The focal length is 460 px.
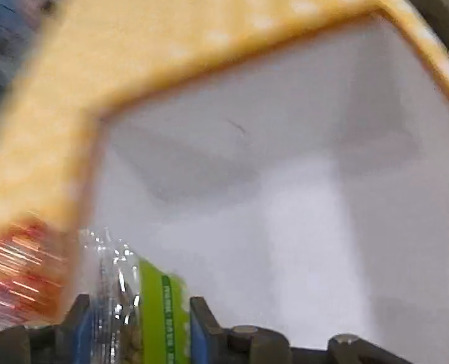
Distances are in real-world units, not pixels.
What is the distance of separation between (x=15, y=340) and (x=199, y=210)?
11.20 inches

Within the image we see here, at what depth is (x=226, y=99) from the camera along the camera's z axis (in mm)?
308

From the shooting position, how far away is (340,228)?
1.006 feet

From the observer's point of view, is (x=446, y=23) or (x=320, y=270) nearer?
(x=320, y=270)

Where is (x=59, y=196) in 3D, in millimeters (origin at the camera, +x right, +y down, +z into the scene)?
(-170, 15, 458)

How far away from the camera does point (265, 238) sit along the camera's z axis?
1.069ft

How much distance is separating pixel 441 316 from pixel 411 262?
1.62 inches

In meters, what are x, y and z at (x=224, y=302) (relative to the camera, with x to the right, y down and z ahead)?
(0.001, 0.080, 0.303)

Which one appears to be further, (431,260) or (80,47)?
(80,47)

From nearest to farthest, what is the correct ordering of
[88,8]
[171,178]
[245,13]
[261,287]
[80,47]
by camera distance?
[261,287] < [171,178] < [245,13] < [80,47] < [88,8]

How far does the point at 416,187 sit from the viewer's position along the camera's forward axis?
11.81 inches

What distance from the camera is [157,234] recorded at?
355mm

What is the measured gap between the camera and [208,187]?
36.2 cm

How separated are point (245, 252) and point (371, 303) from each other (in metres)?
0.10

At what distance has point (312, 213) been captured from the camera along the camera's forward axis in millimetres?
324

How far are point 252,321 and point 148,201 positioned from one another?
0.410ft

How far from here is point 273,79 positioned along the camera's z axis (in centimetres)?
29.9
